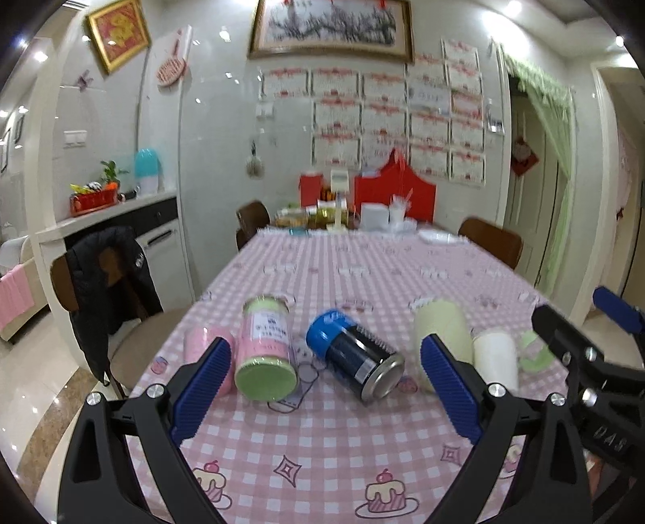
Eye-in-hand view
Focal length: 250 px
Sweeping the blue can at pixel (363, 361) away from the pink cup at pixel (198, 337) means moving it which way in the image, right or left?
=> right
If a spotlight crossed the photo starting at the left edge, would it light the pink cup at pixel (198, 337) after or before lighting the centre?
=> before
